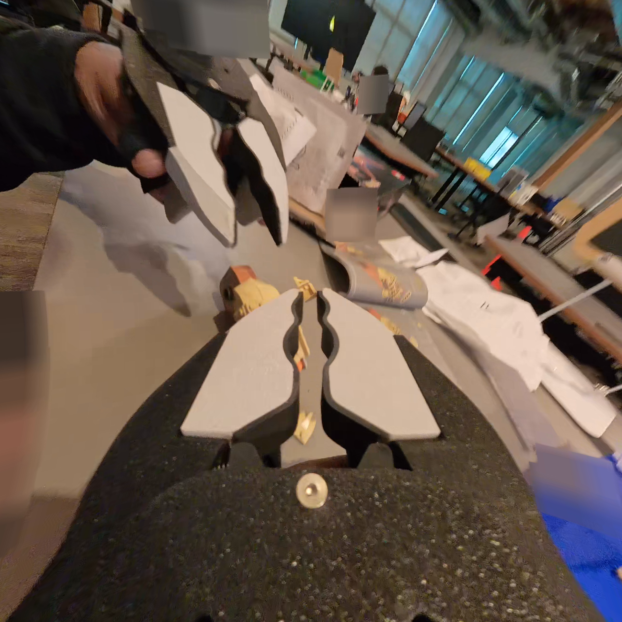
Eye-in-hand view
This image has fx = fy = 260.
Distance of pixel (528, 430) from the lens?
292 mm
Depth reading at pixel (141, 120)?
148 mm
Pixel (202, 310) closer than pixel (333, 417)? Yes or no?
no
